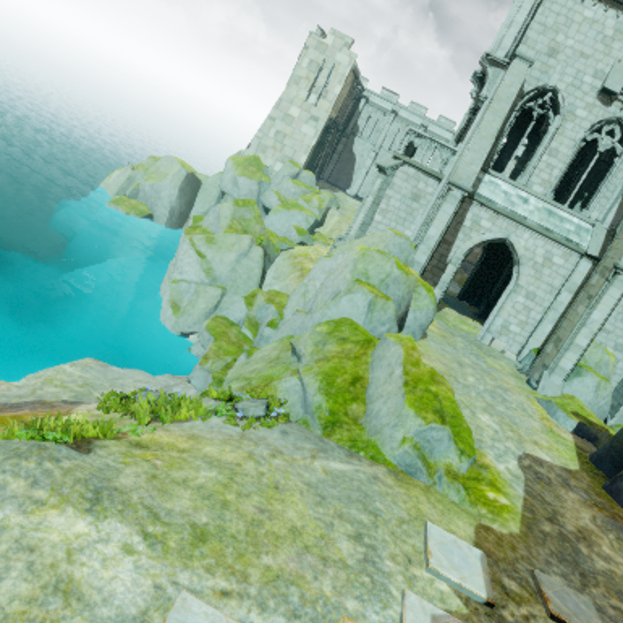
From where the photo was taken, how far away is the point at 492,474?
38.8ft

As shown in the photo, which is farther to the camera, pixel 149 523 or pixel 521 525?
pixel 521 525

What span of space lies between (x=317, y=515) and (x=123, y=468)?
2.71 meters

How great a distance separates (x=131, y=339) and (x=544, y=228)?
21.2 metres

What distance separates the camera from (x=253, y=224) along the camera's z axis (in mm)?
31230

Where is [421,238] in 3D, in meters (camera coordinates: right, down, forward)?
(4.36, -2.93, 20.43)

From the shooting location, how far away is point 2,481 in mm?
5426

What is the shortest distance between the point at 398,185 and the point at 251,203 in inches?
403

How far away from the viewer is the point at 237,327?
85.5ft

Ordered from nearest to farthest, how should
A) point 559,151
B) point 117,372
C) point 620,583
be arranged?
point 620,583
point 117,372
point 559,151

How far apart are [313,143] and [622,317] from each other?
1232 inches

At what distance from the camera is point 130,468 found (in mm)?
6692

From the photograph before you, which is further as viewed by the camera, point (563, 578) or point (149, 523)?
point (563, 578)

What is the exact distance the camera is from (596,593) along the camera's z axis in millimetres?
9272

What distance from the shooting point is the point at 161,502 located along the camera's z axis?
628 centimetres

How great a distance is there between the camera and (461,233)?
947 inches

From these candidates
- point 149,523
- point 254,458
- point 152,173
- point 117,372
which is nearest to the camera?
point 149,523

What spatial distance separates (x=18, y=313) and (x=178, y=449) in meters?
24.9

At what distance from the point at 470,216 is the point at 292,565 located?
20517 millimetres

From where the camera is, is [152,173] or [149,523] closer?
[149,523]

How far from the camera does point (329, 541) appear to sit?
273 inches

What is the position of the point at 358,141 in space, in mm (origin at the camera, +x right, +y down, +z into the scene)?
(5429, -19822, 59379)

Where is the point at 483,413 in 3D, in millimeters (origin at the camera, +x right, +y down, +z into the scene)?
(5022, 2955, 15288)
